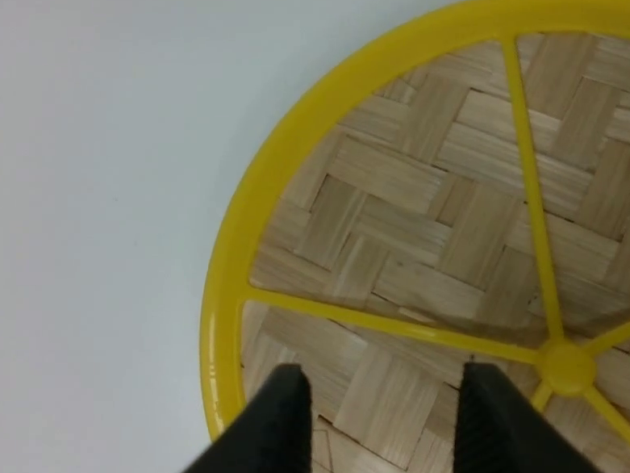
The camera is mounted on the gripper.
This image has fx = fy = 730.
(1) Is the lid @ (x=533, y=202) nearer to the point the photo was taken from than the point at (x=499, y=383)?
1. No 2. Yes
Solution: 1
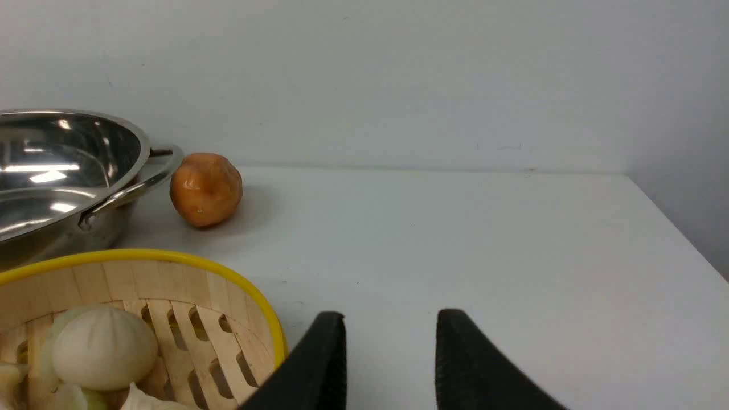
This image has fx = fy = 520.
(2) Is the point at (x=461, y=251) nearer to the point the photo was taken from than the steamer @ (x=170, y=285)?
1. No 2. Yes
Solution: 1
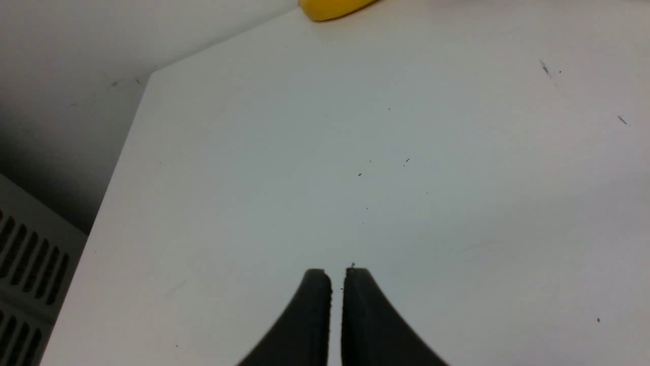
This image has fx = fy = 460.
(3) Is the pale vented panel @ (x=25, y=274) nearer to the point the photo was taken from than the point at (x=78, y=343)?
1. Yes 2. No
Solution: 2
